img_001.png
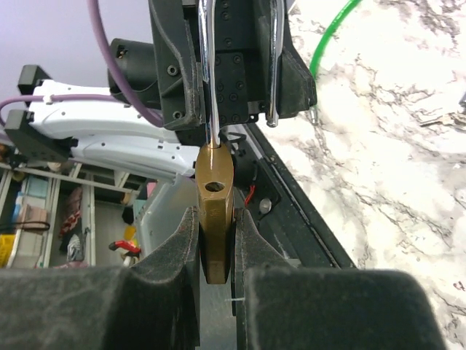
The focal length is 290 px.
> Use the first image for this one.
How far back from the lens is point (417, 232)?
34.4 cm
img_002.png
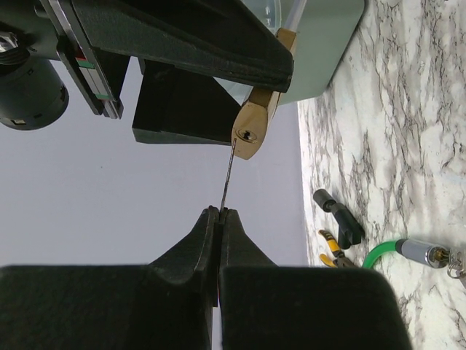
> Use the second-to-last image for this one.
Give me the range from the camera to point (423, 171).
35.2 cm
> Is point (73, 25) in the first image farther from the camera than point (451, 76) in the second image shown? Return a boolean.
true
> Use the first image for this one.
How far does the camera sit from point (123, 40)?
25.8 cm
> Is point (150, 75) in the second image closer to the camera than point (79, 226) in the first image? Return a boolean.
true
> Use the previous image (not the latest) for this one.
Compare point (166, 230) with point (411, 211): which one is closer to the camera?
point (411, 211)
